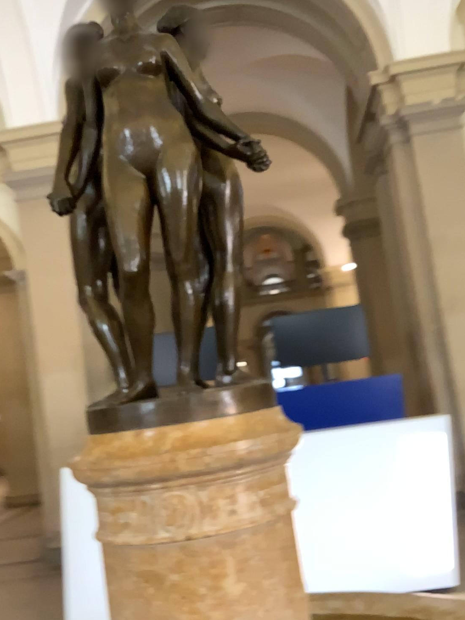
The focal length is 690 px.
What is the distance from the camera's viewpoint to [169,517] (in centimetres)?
136

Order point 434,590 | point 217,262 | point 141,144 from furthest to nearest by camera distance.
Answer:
point 434,590
point 217,262
point 141,144

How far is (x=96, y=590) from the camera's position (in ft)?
7.30

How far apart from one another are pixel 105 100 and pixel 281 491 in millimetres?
929

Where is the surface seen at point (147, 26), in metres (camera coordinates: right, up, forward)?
(-0.20, 0.65, 1.60)

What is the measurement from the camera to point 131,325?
1.45 metres

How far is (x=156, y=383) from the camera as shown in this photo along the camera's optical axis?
4.84ft

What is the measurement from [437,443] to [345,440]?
24.6 inches

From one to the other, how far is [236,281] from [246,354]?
179 mm

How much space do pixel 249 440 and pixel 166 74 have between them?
82cm

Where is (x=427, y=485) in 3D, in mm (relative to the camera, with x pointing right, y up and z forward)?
(1325, -1189, 4627)

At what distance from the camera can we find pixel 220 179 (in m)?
1.65

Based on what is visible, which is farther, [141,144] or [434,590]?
[434,590]

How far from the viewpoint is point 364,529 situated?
4.66 meters

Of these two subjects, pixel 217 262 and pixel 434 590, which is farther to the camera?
pixel 434 590

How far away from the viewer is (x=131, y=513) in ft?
4.53

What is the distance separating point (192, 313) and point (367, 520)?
3.64m

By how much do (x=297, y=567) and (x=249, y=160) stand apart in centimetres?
92

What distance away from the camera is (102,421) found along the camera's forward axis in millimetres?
1483

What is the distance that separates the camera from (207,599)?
1342mm

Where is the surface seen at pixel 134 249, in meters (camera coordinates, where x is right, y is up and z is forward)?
(-0.20, 0.12, 1.42)

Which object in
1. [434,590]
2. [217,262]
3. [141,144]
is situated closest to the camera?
[141,144]
